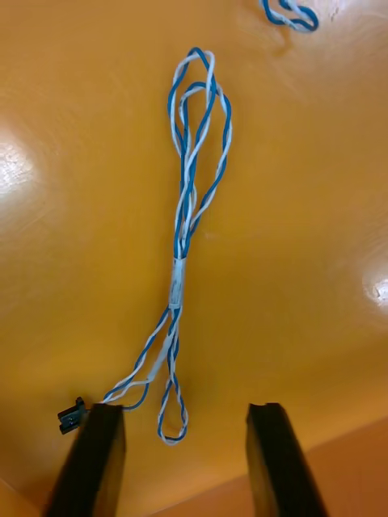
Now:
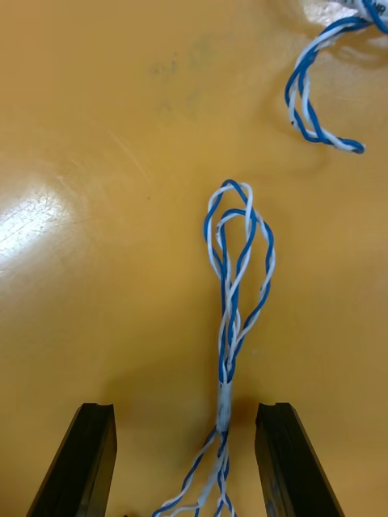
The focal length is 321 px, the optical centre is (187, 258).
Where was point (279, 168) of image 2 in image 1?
[242, 47]
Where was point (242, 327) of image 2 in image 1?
[199, 207]
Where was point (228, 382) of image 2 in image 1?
[182, 258]
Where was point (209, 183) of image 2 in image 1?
[177, 55]
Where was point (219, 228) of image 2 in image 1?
[182, 102]
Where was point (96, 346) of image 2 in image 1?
[58, 218]
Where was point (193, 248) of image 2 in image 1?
[158, 121]
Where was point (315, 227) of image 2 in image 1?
[270, 112]
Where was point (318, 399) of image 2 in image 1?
[261, 284]
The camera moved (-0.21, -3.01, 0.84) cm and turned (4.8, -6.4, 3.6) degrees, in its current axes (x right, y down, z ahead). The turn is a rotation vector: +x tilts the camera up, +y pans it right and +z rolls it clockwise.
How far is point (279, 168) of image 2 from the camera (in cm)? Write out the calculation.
In image 1: (242, 47)
Lens distortion: small
Corrected for the turn = (242, 47) rotated by (-4.8, 6.4, -3.6) degrees = (264, 75)
Parallax in y = 75 − 168 = -93 px
Pixels from centre = 75 − 258 = -183 px
Depth = (focal length × move down − pixels from centre × move ahead) / parallax = (321 × (-3.01) − (-183) × 0.84) / (-93) = (-966.21 − (-153.72)) / (-93) = -812.49 / (-93) = 8.7 cm
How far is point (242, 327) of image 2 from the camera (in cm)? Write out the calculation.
In image 1: (199, 207)
Lens distortion: small
Corrected for the turn = (199, 207) rotated by (-4.8, 6.4, -3.6) degrees = (233, 232)
Parallax in y = 232 − 327 = -95 px
Pixels from centre = 232 − 258 = -26 px
Depth = (focal length × move down − pixels from centre × move ahead) / parallax = (321 × (-3.01) − (-26) × 0.84) / (-95) = (-966.21 − (-21.84)) / (-95) = -944.37 / (-95) = 9.9 cm
